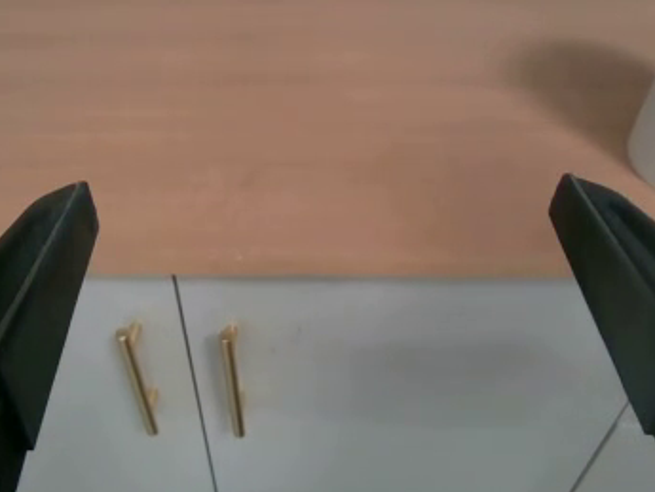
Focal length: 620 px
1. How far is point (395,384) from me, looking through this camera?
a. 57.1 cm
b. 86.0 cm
a.
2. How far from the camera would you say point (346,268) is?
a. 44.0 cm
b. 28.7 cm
a.
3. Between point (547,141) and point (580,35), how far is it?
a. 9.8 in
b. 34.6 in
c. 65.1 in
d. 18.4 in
a.
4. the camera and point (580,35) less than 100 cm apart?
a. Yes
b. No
a.
